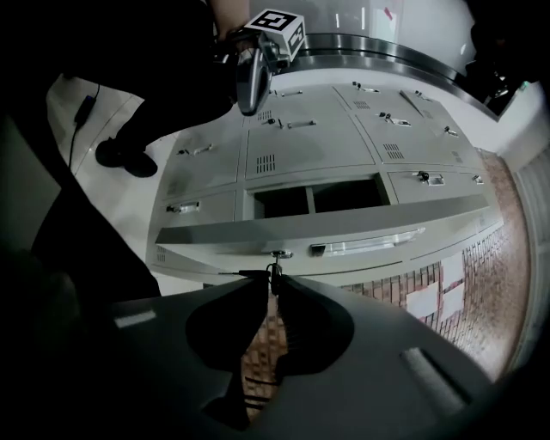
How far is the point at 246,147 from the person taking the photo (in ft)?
1.480

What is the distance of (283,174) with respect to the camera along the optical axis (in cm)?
39.3

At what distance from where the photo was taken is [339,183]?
0.382 m

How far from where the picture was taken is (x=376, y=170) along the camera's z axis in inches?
13.35

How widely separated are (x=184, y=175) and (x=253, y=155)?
32.6 centimetres

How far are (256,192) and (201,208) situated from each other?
0.676 feet

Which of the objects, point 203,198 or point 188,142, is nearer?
point 203,198

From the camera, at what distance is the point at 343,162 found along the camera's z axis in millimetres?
366

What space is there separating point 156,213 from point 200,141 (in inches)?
15.80

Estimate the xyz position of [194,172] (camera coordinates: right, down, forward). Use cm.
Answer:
(-33.6, -19.2, 47.5)

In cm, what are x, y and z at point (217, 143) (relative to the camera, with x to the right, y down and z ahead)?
(-24.8, -32.3, 49.2)

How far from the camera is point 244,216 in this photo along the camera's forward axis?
38.7 centimetres

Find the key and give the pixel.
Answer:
[274, 277]

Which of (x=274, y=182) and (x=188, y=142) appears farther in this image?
(x=188, y=142)

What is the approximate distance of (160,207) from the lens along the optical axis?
47.8cm

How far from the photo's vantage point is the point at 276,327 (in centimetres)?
66.8

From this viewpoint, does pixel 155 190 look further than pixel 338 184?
Yes

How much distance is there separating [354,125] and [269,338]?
1.214 metres
